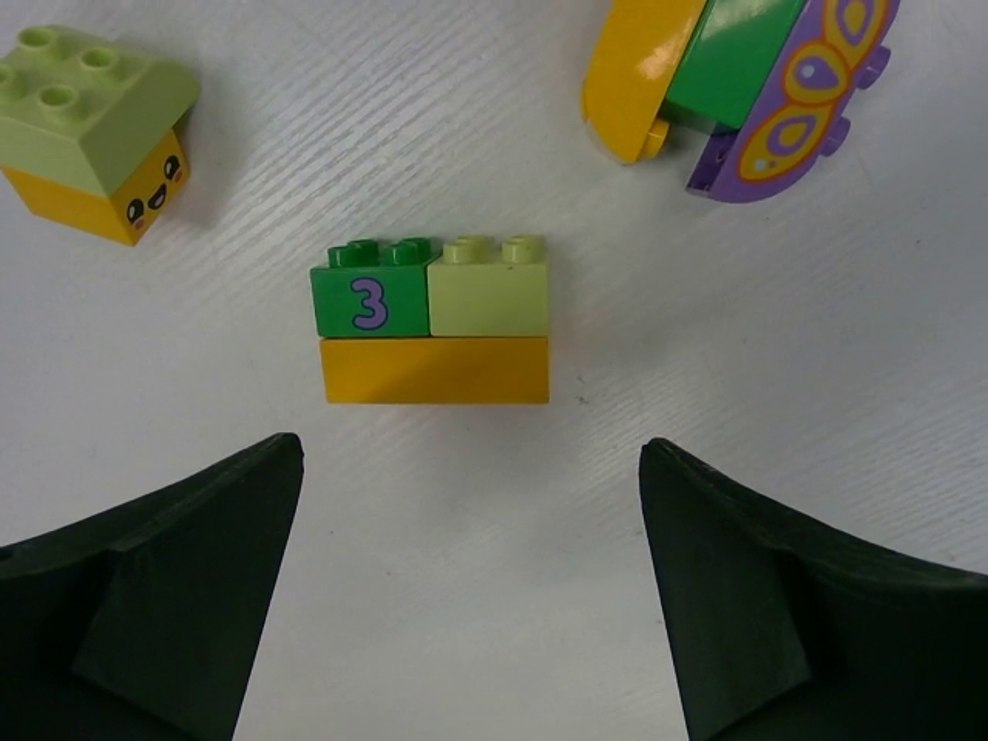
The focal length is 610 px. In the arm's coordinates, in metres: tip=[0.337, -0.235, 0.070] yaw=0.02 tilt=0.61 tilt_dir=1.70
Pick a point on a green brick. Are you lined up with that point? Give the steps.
Green brick: pixel (372, 294)
Going straight down, the gripper lands at: (474, 419)
Error right in the picture ≈ -0.026 m
Error up in the picture ≈ 0.035 m
Picture right, in the arm's axes = (cos(yaw), sin(yaw)) = (cos(0.02), sin(0.02)) = (1.000, 0.020)
Picture up, in the arm's axes = (-sin(yaw), cos(yaw)) = (-0.020, 1.000)
Move = error right * picture right + error up * picture up = -0.026 * (1.000, 0.020) + 0.035 * (-0.020, 1.000) = (-0.027, 0.034) m
Goal = tip + move = (0.337, -0.235) + (-0.027, 0.034) = (0.310, -0.201) m
Length of the move = sqrt((-0.027)^2 + 0.034^2) = 0.043 m
Lined up (within 0.02 m)? 0.043 >= 0.02, so no
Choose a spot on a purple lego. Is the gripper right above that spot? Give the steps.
Purple lego: pixel (835, 54)
Going straight down, the gripper lands at: (474, 419)
Error right in the picture ≈ 0.081 m
Error up in the picture ≈ 0.089 m
Picture right, in the arm's axes = (cos(yaw), sin(yaw)) = (cos(0.02), sin(0.02)) = (1.000, 0.020)
Picture up, in the arm's axes = (-sin(yaw), cos(yaw)) = (-0.020, 1.000)
Move = error right * picture right + error up * picture up = 0.081 * (1.000, 0.020) + 0.089 * (-0.020, 1.000) = (0.079, 0.091) m
Goal = tip + move = (0.337, -0.235) + (0.079, 0.091) = (0.416, -0.144) m
Length of the move = sqrt(0.079^2 + 0.091^2) = 0.121 m
Lined up (within 0.02 m)? 0.121 >= 0.02, so no
